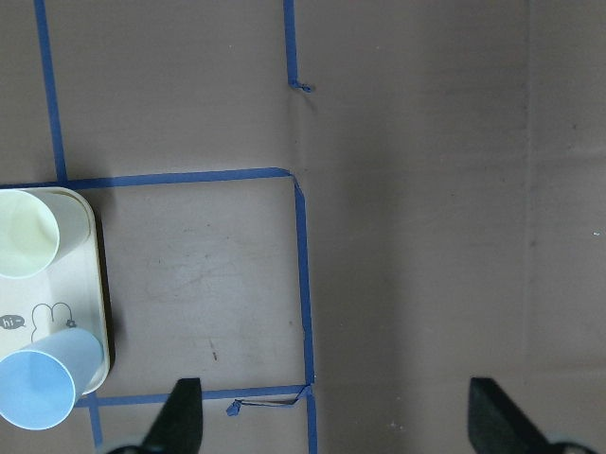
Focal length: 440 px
Robot self-check: advance 600 mm in gripper direction; still short of the cup at pixel x=44, y=375?
Answer: no
How far left/right must the TCP travel to sit in line with the cup at pixel x=44, y=375? (Unit: millimeters)
Answer: 284 mm to the left
